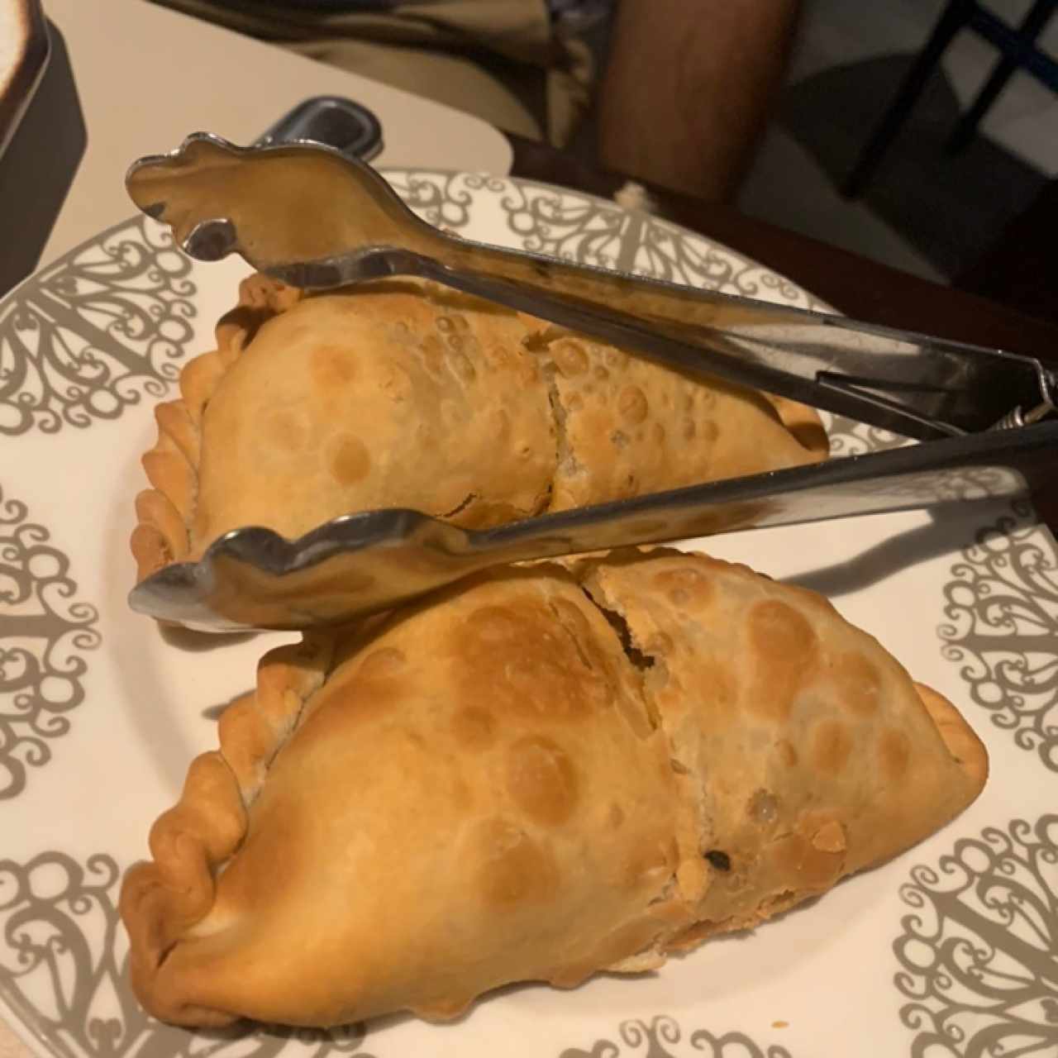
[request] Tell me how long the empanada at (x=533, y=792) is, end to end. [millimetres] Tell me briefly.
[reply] A ruler laid along the empanada at (x=533, y=792) would read about 134 millimetres.
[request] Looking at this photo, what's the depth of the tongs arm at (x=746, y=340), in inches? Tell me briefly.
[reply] The tongs arm at (x=746, y=340) has a depth from the camera of 12.2 inches.
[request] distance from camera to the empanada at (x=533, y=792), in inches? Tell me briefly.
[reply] The z-distance from the camera to the empanada at (x=533, y=792) is 9.9 inches.
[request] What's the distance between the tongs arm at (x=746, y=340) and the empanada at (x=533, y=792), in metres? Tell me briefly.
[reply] From the tongs arm at (x=746, y=340) to the empanada at (x=533, y=792) it is 0.106 metres.
